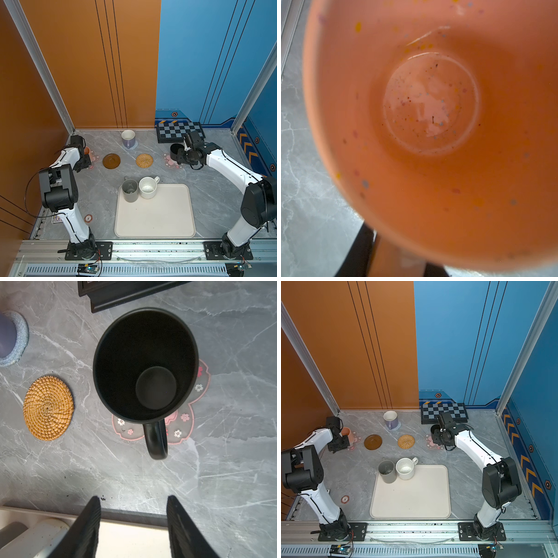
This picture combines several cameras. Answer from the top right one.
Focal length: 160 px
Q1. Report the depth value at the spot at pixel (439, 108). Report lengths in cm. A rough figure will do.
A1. About 12 centimeters.

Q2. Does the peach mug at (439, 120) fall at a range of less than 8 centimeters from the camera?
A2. no

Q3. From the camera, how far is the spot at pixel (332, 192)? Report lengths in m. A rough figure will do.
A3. It's roughly 0.14 meters from the lens.

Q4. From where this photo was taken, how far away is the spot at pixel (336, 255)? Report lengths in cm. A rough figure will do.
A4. It's roughly 14 centimeters from the lens.

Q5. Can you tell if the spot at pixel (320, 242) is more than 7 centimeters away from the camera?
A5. yes

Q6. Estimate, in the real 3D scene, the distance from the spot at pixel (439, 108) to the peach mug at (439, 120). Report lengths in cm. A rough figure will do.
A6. Around 1 centimeter, point to point.

